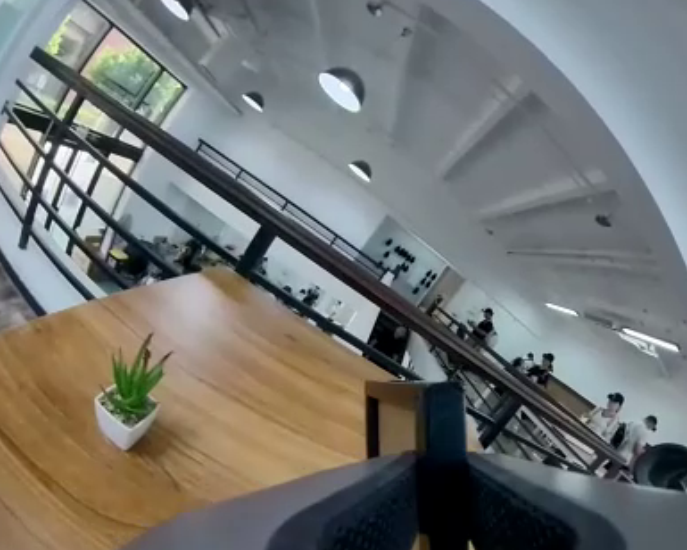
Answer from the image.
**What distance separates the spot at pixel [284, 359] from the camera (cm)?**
It's about 58.5 cm away.

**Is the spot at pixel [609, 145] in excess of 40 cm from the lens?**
yes

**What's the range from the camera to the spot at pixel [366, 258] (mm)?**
It's roughly 6138 mm from the lens.

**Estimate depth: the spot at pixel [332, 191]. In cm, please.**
It's about 603.0 cm away.

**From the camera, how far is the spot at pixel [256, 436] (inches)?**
Its depth is about 13.7 in.

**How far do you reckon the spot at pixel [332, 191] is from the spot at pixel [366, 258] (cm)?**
Estimated: 161.2 cm.

